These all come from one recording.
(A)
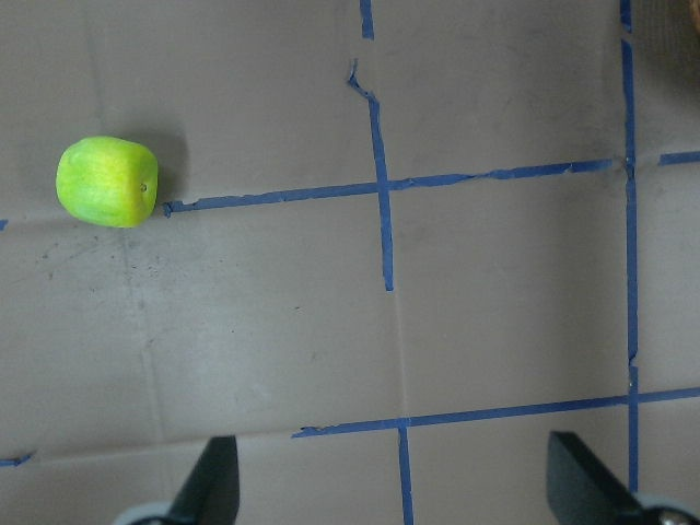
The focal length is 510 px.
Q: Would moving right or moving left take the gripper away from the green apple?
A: Right
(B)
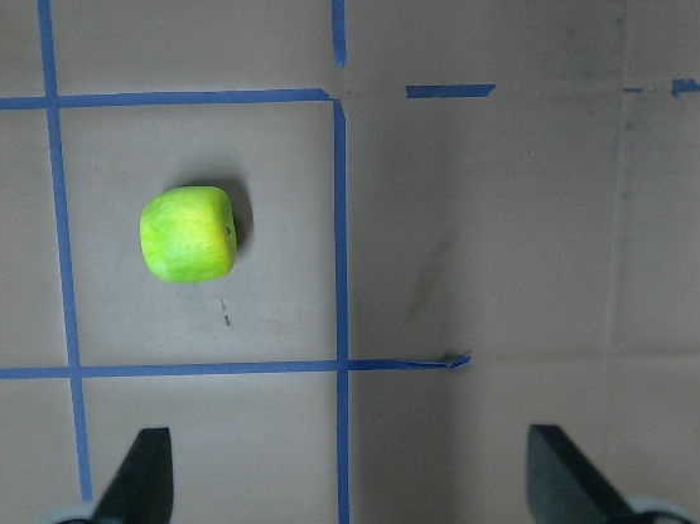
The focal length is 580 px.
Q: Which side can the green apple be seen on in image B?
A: Left
